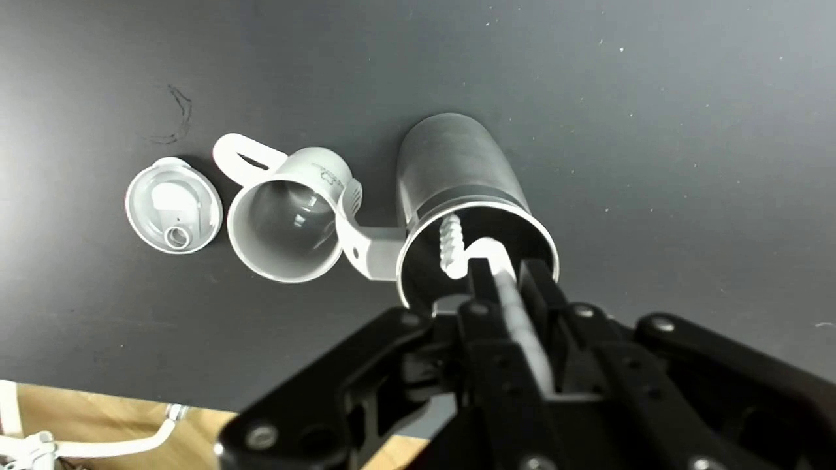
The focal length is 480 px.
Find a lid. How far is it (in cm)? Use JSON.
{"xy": [172, 200], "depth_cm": 45.5}
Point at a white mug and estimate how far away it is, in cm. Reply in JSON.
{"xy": [283, 209], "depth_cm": 40.8}
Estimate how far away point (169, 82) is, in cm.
42.5
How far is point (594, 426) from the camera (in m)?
0.09
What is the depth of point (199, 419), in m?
1.50
